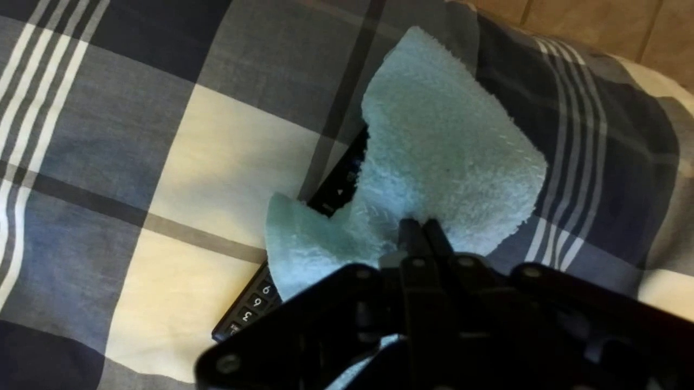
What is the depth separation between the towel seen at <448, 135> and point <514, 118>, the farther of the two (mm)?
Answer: 79 millimeters
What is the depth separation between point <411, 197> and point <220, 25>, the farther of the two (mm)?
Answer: 59 millimeters
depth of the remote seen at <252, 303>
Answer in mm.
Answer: 215 millimeters
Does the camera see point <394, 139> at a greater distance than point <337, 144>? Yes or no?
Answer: no
